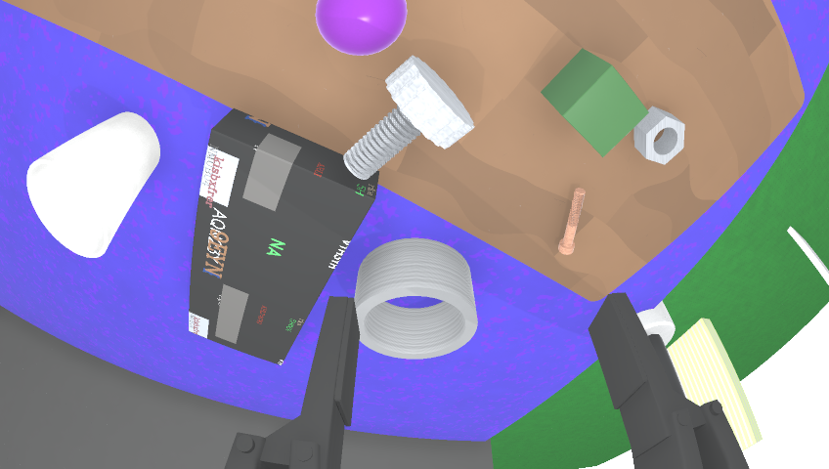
Which sits nearest the claw tips: the roll of tape at (414, 277) or the cup at (101, 174)?
Answer:
The roll of tape
whats the distance gripper tips -> the bolt at (421, 112)
Answer:
3.6 inches
What is the forward (approach-axis) distance from the jaw tips to the bolt at (572, 223)?
Answer:
4.7 inches
would 7 inches of forward travel leave the gripper short of the ball at (361, 23)
Answer:
No
gap between jaw tips and the cube at (595, 101)?
Answer:
4.8 inches
gripper axis vs the spot at (414, 116): inside 1 inch?
Answer:
No
How far into the scene is the nut at (667, 140), counting from the camera?
Answer:
7.8 inches
